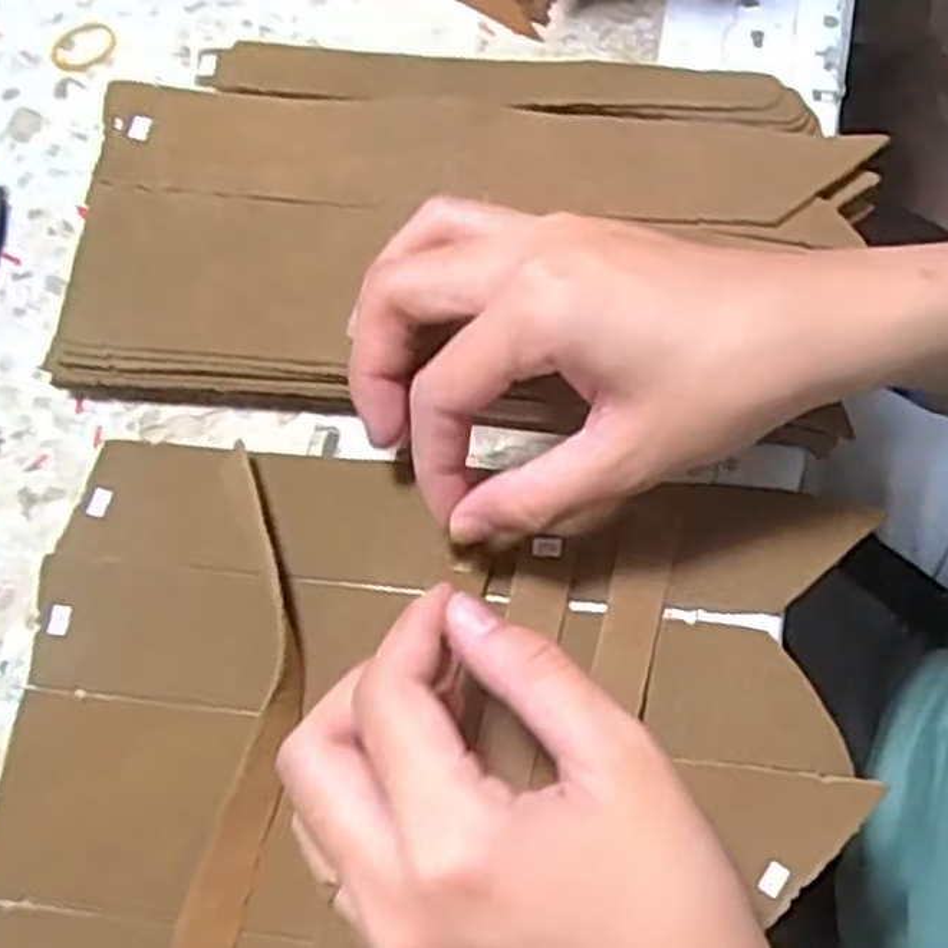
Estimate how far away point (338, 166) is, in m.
0.33
